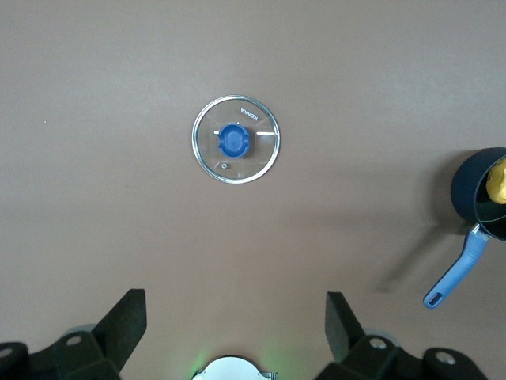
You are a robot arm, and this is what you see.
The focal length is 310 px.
The z-distance from the camera to the lid @ 236,131 is 54.9 centimetres.
The lid @ 236,131 is roughly 17.2 centimetres across.
